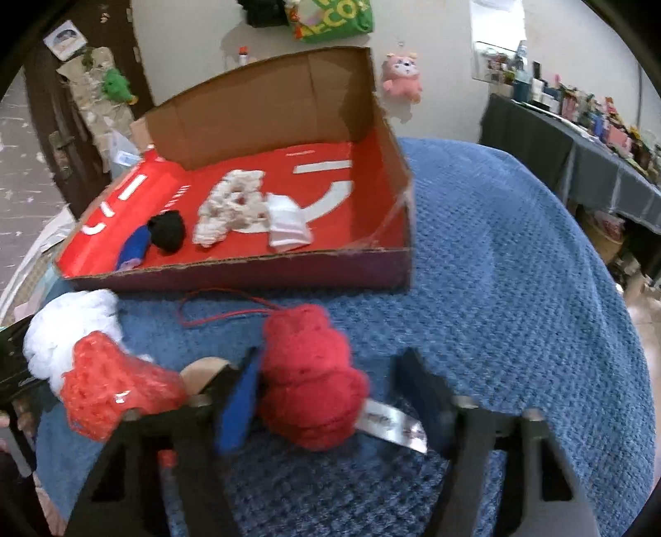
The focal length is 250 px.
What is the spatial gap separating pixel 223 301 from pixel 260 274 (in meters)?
0.046

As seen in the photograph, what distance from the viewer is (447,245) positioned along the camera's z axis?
164mm

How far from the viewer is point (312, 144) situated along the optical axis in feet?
1.015

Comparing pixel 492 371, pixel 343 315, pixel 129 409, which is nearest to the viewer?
pixel 129 409

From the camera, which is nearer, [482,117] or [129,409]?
[129,409]

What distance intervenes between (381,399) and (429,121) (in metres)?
1.278

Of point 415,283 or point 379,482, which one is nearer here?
point 379,482

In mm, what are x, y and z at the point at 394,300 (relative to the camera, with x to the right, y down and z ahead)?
(36, 8, 142)

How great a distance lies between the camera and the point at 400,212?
94mm

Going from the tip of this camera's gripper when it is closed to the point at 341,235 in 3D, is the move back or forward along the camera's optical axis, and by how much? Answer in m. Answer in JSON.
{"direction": "forward", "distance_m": 0.050}

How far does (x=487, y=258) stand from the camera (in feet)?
0.501

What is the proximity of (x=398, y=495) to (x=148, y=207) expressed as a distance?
39.6cm

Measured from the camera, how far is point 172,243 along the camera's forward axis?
18.8cm

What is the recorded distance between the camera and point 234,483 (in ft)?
0.284

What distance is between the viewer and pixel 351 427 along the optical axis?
0.089 metres

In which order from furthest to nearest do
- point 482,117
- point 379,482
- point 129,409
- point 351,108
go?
point 482,117 → point 351,108 → point 379,482 → point 129,409

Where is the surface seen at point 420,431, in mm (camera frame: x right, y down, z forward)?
(37, 60, 88)

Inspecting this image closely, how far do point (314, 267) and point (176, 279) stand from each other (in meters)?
0.092

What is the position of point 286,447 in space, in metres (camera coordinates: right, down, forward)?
(-0.020, 0.074, 0.098)

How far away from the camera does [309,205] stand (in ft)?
0.697

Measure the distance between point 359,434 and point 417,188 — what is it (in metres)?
0.209

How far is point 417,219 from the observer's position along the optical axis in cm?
18.6

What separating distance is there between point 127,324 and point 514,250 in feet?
1.025

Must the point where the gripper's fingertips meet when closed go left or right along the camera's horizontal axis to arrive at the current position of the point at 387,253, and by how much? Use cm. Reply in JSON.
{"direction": "right", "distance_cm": 2.4}

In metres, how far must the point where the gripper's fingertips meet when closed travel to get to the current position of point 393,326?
0.036

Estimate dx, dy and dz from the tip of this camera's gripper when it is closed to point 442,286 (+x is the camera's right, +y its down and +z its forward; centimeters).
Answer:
(6.6, -3.7, 1.4)
